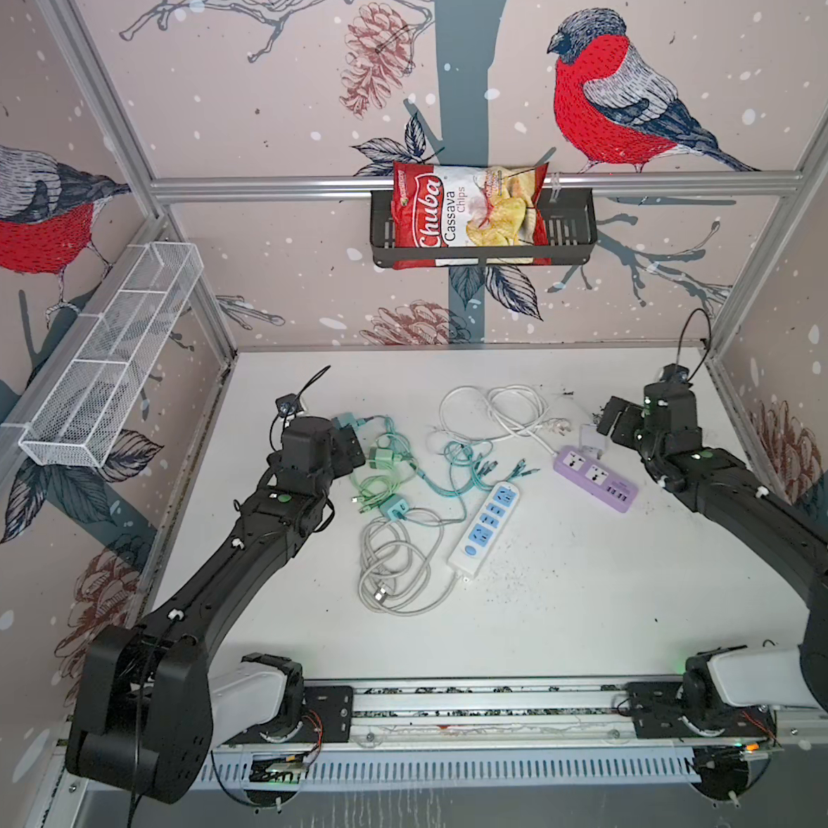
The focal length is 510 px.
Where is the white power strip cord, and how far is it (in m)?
(507, 411), 1.111 m
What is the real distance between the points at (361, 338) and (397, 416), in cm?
28.2
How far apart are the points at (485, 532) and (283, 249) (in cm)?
71.8
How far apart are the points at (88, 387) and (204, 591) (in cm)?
45.3
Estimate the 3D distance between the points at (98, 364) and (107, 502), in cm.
24.1
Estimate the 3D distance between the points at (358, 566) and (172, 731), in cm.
50.1
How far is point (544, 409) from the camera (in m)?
1.11
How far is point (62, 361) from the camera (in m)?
0.72
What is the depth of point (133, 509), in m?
0.92
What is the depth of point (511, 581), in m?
0.88
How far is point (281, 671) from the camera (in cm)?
63.9
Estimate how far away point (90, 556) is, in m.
0.82
